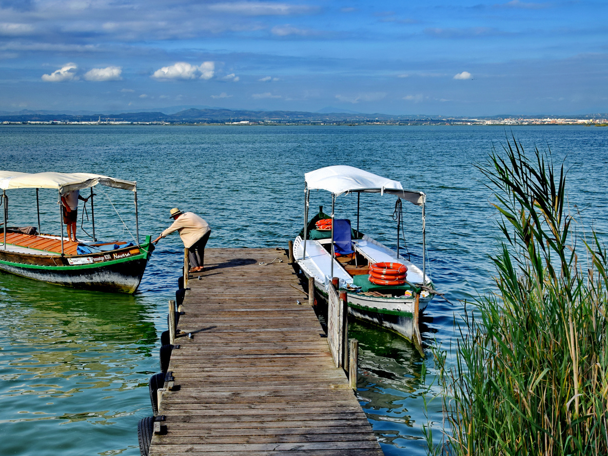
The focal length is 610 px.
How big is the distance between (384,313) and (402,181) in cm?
3355

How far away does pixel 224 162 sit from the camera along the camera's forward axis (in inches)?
2575

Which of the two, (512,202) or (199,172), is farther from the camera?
(199,172)

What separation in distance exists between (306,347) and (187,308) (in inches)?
128

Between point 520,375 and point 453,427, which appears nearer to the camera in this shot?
point 520,375

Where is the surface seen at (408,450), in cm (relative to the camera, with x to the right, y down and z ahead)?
(154, 330, 910)

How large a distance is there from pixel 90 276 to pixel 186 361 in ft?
27.9

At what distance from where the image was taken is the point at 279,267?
1631cm

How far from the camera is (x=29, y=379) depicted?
36.7 ft

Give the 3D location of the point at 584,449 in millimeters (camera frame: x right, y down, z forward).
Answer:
(2127, 1686, 4747)

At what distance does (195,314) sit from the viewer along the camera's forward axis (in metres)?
12.1

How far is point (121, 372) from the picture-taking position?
11820mm

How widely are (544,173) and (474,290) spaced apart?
1220 centimetres

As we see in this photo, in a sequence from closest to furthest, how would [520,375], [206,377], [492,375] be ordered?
1. [520,375]
2. [492,375]
3. [206,377]

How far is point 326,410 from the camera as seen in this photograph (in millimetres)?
7972

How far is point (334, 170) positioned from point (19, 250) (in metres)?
10.1

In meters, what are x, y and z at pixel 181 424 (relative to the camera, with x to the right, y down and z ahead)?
(-1.53, 2.46, 7.47)

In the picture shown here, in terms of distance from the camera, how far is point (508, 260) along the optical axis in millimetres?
5828

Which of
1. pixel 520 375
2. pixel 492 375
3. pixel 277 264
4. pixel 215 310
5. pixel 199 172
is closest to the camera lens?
pixel 520 375

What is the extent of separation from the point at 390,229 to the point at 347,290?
49.3 ft

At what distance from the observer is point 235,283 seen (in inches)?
574

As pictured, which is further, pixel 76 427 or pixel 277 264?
pixel 277 264

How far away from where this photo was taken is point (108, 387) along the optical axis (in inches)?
434
